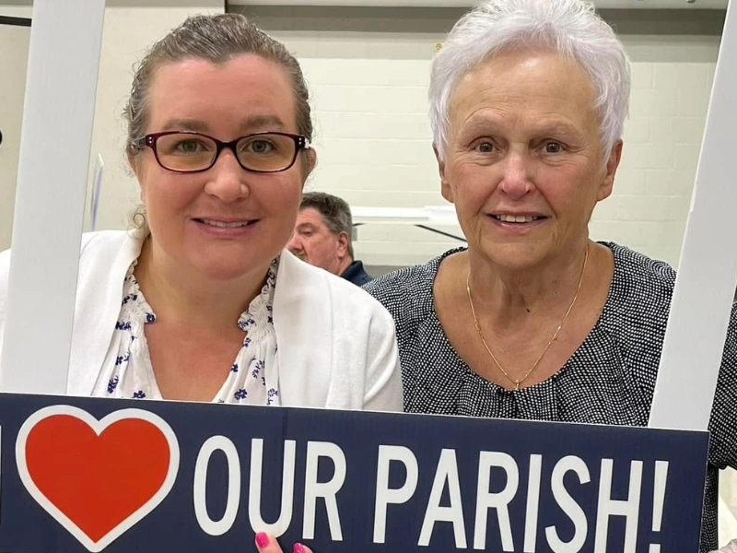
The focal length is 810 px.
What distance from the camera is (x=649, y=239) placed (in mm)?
6775

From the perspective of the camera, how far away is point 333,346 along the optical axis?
1.04m

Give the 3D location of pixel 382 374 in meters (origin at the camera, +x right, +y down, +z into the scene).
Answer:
(0.02, 0.13, 1.06)

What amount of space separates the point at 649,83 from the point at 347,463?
21.6 feet

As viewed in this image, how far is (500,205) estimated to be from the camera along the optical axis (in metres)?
1.11

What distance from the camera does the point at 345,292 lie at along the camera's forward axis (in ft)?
3.63

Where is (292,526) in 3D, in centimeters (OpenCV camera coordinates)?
(-6, 21, 69)

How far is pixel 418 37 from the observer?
668 cm

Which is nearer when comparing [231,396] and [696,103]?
[231,396]

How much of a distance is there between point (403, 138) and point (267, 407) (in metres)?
6.13

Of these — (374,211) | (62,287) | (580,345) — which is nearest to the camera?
(62,287)

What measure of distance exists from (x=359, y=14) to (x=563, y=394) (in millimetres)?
5926

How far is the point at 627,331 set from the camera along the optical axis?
121 cm

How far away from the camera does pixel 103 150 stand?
6791 mm

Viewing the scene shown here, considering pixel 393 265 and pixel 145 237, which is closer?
pixel 145 237

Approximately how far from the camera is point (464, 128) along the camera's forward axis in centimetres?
112

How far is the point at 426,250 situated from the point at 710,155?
6.23m

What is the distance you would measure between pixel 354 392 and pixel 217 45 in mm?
447

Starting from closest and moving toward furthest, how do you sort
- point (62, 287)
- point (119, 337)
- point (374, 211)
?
point (62, 287) → point (119, 337) → point (374, 211)

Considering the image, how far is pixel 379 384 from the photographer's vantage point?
3.45 ft

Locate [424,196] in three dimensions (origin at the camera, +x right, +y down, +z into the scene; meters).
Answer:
(0.46, -0.66, 6.72)

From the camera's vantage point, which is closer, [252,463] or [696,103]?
[252,463]

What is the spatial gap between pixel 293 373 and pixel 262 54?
15.4 inches
